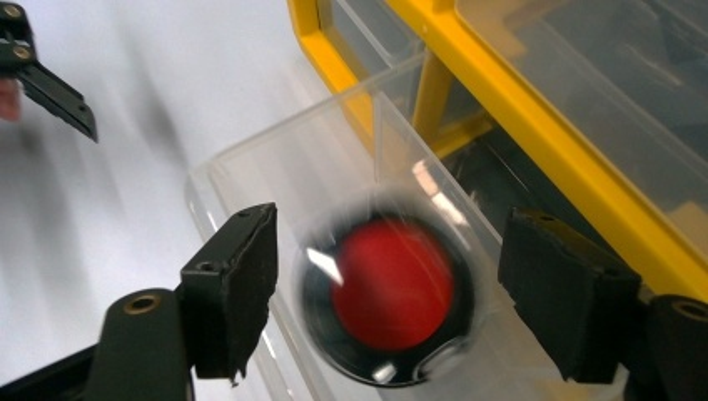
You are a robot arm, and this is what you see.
> More than 400 millimeters between the camera and the spot at pixel 490,184? (yes/no)
no
> Estimate the camera's range to the spot at pixel 187,241. Reply in plain English.
222 millimeters.
> At what distance from the camera does the spot at pixel 44,238 appear? Reply in plain English.
It's about 226 millimeters away.
> Given 110 millimeters, is the spot at pixel 154,319 nearer the camera than that? (yes/no)
yes
